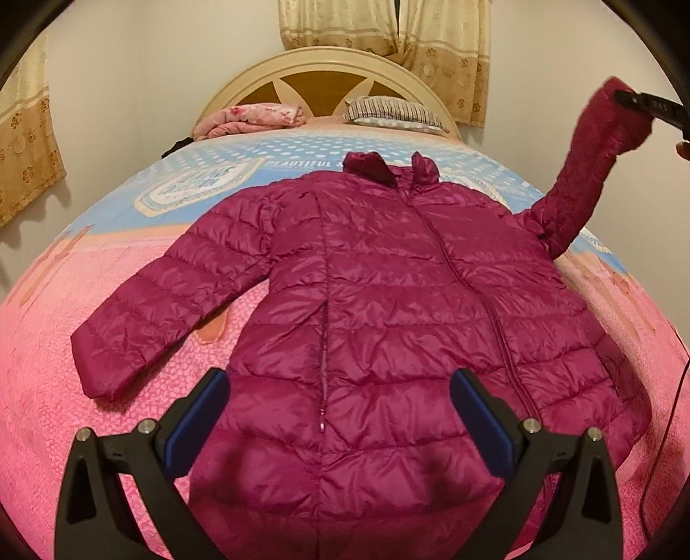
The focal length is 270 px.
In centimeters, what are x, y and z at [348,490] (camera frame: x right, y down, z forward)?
(0.7, 11.5, 12.2)

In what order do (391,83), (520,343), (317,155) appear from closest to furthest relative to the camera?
(520,343) < (317,155) < (391,83)

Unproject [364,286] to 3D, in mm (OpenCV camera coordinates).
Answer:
(24, -6, 232)

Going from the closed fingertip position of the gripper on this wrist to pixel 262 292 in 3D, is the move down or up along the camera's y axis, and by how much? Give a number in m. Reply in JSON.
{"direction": "up", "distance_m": 0.036}

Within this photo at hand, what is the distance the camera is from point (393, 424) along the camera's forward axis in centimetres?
15.1

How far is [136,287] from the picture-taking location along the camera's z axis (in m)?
0.238

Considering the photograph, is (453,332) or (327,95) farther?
(327,95)

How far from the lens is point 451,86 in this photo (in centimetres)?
127.1

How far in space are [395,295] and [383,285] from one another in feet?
0.050

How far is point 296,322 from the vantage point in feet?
0.670

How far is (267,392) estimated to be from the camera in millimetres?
161

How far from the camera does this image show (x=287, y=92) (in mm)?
1335

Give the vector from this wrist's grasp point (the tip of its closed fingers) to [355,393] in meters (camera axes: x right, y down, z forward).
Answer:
(0.013, 0.032, 0.037)

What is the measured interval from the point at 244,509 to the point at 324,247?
23.5cm

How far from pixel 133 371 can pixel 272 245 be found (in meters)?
0.199

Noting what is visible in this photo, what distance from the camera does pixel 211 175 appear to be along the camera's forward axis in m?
0.561

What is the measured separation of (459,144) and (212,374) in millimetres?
1465

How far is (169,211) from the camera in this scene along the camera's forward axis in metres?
0.415

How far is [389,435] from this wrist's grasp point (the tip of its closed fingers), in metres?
0.066

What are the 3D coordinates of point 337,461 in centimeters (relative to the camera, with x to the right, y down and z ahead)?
(0.1, 10.2, 13.7)

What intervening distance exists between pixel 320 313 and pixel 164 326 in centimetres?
14.6

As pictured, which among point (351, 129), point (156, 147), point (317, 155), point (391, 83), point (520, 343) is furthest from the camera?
point (156, 147)

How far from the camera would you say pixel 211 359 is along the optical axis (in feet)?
0.644

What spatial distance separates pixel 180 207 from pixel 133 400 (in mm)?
391

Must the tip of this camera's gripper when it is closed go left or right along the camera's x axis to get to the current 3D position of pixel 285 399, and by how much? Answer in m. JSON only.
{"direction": "left", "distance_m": 0.033}

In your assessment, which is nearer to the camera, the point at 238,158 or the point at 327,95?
the point at 238,158

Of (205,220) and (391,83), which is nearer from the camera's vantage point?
(205,220)
